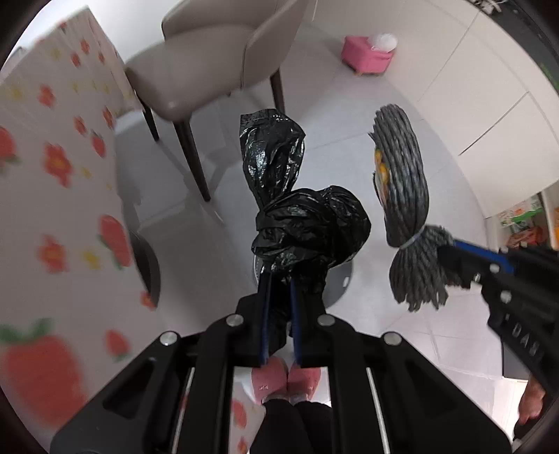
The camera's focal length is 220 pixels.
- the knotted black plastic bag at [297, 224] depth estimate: 4.5 inches
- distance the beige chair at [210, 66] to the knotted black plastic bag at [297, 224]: 20.0 inches
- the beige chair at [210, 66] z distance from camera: 15.5 inches
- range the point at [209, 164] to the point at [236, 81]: 18.0 inches
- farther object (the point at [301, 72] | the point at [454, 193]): the point at [301, 72]
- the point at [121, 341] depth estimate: 6.2 inches
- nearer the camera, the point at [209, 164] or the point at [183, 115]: the point at [183, 115]
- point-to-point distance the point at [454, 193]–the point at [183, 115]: 50.3 inches
